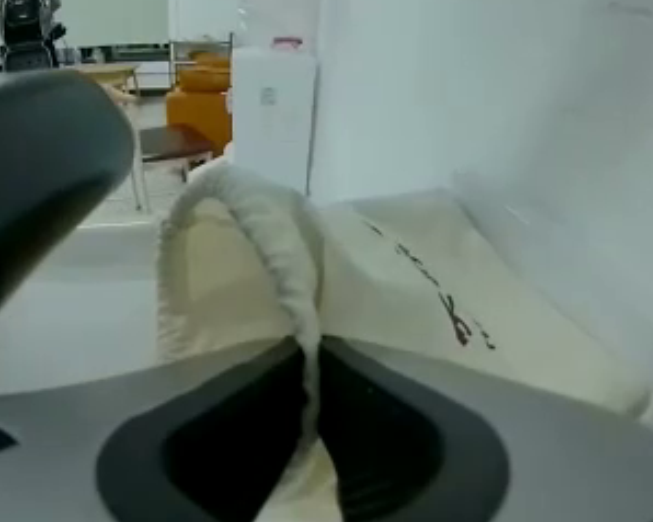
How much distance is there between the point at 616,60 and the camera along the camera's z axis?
183 mm

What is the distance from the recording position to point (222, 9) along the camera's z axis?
311.9 cm

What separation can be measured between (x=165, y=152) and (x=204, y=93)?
57.6 cm

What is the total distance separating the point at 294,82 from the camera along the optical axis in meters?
1.00

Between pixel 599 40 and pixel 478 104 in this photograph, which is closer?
pixel 599 40

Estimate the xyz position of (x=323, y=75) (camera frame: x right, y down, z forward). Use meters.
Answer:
(-0.008, -0.607, 0.975)

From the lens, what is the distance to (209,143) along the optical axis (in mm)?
1425

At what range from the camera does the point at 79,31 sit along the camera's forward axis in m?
2.99

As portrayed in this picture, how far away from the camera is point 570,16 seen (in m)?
0.21

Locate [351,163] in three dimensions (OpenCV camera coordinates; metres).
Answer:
(0.067, -0.248, 0.823)

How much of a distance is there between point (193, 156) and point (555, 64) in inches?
56.39

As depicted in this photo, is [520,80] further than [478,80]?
No

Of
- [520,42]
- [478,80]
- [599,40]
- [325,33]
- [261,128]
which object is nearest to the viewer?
[599,40]

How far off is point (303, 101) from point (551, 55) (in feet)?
3.07

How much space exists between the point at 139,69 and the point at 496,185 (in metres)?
4.37

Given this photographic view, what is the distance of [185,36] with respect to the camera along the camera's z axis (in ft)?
10.66

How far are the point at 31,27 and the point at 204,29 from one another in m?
2.48

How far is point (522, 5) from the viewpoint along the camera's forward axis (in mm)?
250

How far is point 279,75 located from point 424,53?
684 millimetres

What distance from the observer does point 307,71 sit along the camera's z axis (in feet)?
3.22

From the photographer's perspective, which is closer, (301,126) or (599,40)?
(599,40)

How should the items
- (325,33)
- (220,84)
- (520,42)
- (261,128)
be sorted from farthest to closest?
1. (220,84)
2. (261,128)
3. (325,33)
4. (520,42)

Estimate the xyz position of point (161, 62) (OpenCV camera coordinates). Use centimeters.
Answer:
(-213.9, -243.1, 340.4)
